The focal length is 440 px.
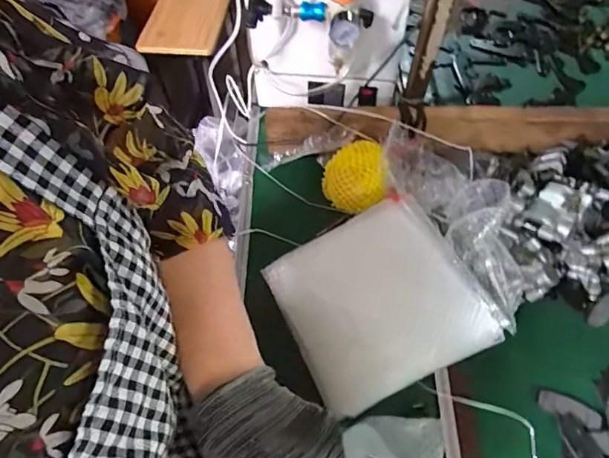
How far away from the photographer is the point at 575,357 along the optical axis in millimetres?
583

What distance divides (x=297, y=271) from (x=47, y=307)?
15.42 inches

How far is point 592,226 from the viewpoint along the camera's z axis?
66.5 cm

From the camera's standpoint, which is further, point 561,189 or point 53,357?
point 561,189

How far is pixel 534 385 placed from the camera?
0.561 m

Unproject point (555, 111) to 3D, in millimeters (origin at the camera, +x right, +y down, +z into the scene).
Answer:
(392, -184, 695)

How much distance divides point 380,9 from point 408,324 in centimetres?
41.7

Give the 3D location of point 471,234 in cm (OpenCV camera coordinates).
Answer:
(21.9, 0.7, 58.3)

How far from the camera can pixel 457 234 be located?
1.932ft

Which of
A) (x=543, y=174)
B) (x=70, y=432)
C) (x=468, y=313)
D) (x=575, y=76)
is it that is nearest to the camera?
(x=70, y=432)

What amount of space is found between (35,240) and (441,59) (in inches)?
33.84

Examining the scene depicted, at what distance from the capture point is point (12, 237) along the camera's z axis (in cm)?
19.0

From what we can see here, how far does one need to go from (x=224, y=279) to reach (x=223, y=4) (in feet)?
4.969

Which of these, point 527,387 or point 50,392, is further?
point 527,387

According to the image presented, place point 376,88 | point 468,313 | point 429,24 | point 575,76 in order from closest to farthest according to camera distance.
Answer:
point 468,313 < point 429,24 < point 376,88 < point 575,76

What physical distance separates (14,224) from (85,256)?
0.032m

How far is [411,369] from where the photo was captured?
508 mm

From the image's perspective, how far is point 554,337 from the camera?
0.600 meters

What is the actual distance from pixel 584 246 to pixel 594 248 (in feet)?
0.044

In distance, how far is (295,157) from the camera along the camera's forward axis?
27.88 inches

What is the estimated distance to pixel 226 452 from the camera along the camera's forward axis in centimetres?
26.2

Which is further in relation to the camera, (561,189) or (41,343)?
(561,189)

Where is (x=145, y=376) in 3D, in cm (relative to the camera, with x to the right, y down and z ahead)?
(-8.1, 7.5, 22.6)
